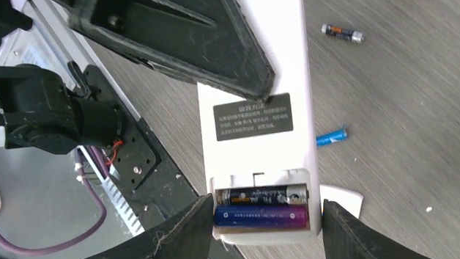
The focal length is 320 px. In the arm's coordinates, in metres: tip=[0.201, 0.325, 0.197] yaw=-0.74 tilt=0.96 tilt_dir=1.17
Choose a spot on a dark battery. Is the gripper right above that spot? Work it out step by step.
Dark battery: at (290, 194)
Going straight down, the gripper lands at: (266, 205)
Gap right in the image ≈ 0.013 m
Gap up in the image ≈ 0.006 m
Image right, in the arm's axes = (cos(yaw), sin(yaw)) = (cos(-0.74), sin(-0.74)) = (0.738, -0.674)
Image up, in the arm's axes = (-sin(yaw), cos(yaw)) = (0.674, 0.738)
Move = gap right × image right + gap up × image up = 0.013 × (0.738, -0.674) + 0.006 × (0.674, 0.738) = (0.014, -0.004) m
Target = tip + move = (0.201, 0.325) + (0.014, -0.004) = (0.215, 0.321) m
Distance to move = √(0.014² + (-0.004)²) = 0.015 m
Lined up (within 0.02 m)? 0.015 < 0.02, so yes
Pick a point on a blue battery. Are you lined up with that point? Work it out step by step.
Blue battery: at (337, 136)
Going straight down, the gripper lands at: (266, 205)
Gap right in the image ≈ -0.012 m (measured parallel to the ground, though from here the point appears right of the landing spot)
Gap up in the image ≈ 0.052 m
Image right, in the arm's axes = (cos(yaw), sin(yaw)) = (cos(-0.74), sin(-0.74)) = (0.738, -0.674)
Image up, in the arm's axes = (-sin(yaw), cos(yaw)) = (0.674, 0.738)
Move = gap right × image right + gap up × image up = -0.012 × (0.738, -0.674) + 0.052 × (0.674, 0.738) = (0.026, 0.046) m
Target = tip + move = (0.201, 0.325) + (0.026, 0.046) = (0.227, 0.371) m
Distance to move = √(0.026² + 0.046²) = 0.053 m
Lined up (within 0.02 m)? 0.053 ≥ 0.02, so no
